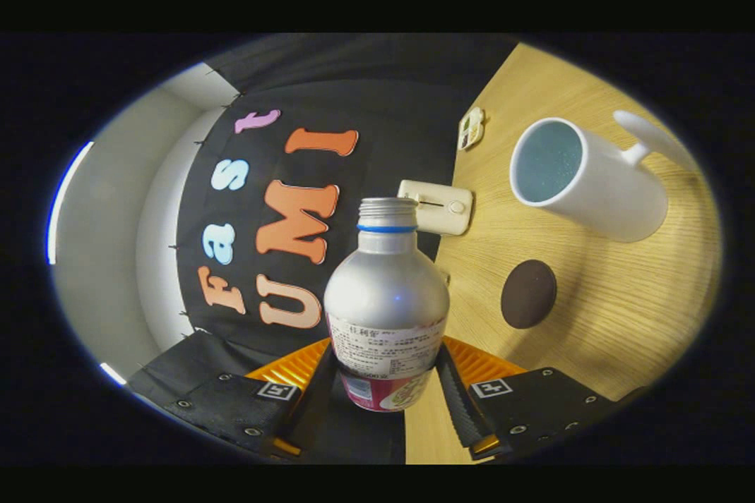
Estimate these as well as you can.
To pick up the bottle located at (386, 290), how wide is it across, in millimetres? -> about 60 millimetres
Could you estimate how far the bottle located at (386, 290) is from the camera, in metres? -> about 0.097 metres
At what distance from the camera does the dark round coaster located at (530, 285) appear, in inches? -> about 9.6 inches
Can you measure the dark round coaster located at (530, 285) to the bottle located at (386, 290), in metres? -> about 0.240 metres
